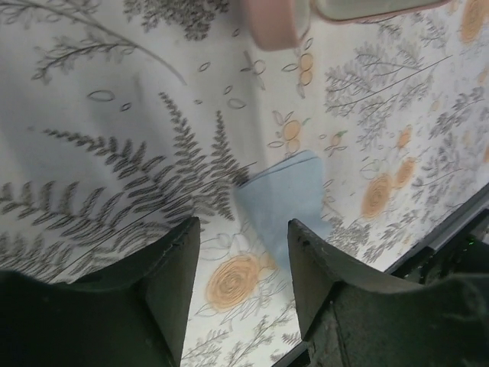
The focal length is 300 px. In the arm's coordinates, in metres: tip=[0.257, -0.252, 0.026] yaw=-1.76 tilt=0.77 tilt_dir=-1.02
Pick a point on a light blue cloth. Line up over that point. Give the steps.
Light blue cloth: at (286, 193)
Where the gripper would land: (224, 212)
Offset right in the image ≈ 0.045 m
Offset up in the image ≈ 0.001 m
Image right, in the arm's axes = (cos(yaw), sin(yaw)) = (cos(-1.76), sin(-1.76)) = (-0.188, -0.982)
Image up, in the arm's axes = (-sin(yaw), cos(yaw)) = (0.982, -0.188)
Move = offset right * image right + offset up * image up = 0.045 * (-0.188, -0.982) + 0.001 * (0.982, -0.188) = (-0.007, -0.044) m
Goal = tip + move = (0.257, -0.252) + (-0.007, -0.044) = (0.250, -0.296) m
Distance to move = sqrt((-0.007)^2 + (-0.044)^2) = 0.045 m
Already lined up (within 0.02 m)? 0.045 >= 0.02, so no
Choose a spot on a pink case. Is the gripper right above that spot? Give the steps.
Pink case: at (272, 21)
Where the gripper would land: (224, 212)
Offset right in the image ≈ -0.015 m (as if seen from straight overhead; perspective puts the point's pixel right of the landing spot)
Offset up in the image ≈ 0.086 m
Image right, in the arm's axes = (cos(yaw), sin(yaw)) = (cos(-1.76), sin(-1.76)) = (-0.188, -0.982)
Image up, in the arm's axes = (-sin(yaw), cos(yaw)) = (0.982, -0.188)
Move = offset right * image right + offset up * image up = -0.015 * (-0.188, -0.982) + 0.086 * (0.982, -0.188) = (0.087, -0.001) m
Goal = tip + move = (0.257, -0.252) + (0.087, -0.001) = (0.344, -0.253) m
Distance to move = sqrt(0.087^2 + (-0.001)^2) = 0.087 m
Lined up (within 0.02 m)? 0.087 >= 0.02, so no
